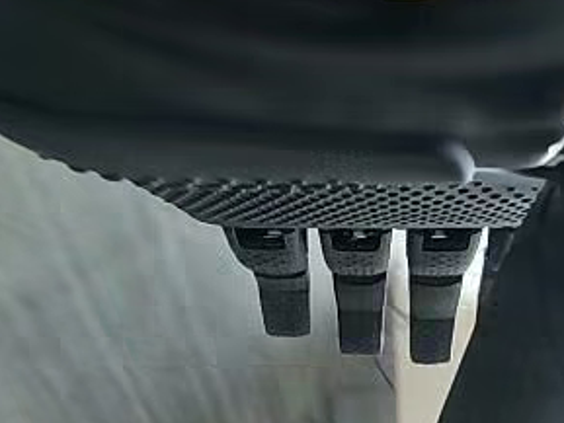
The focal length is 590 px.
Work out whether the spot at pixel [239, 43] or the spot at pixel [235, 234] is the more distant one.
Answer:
the spot at pixel [235, 234]
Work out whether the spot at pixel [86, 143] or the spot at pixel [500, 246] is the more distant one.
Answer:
the spot at pixel [500, 246]
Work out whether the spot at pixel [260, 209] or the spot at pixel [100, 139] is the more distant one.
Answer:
the spot at pixel [260, 209]
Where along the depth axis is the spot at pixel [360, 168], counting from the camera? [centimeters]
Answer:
6.5 cm
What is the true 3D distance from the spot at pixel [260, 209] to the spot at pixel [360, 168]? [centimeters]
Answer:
4.1 cm
